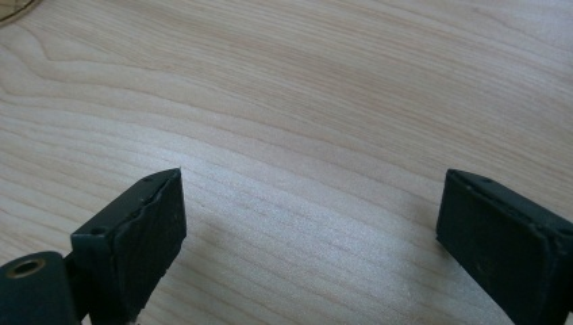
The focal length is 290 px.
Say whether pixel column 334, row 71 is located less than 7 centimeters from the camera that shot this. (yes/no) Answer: No.
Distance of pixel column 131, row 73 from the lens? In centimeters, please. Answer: About 14.2 centimeters.
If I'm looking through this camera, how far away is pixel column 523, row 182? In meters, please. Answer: About 0.109 meters.
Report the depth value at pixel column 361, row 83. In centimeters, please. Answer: About 13.1 centimeters.
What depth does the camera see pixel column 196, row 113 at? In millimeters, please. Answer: About 129 millimeters.
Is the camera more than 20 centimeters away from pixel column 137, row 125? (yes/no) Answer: No.
